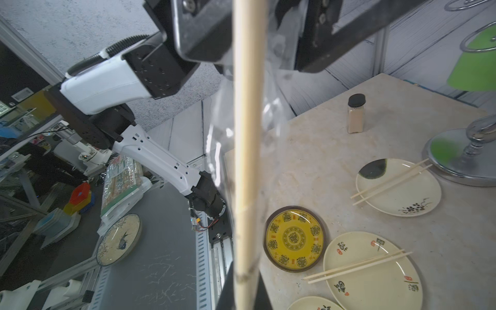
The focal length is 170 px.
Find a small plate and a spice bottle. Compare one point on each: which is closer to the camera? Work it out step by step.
Small plate: at (412, 198), depth ≈ 38.2 cm
Spice bottle: at (357, 99), depth ≈ 48.8 cm
Depths: 38.2 < 48.8
Closer to the camera: small plate
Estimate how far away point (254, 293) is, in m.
0.067
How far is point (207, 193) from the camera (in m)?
0.462
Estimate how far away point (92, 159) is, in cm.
105.2
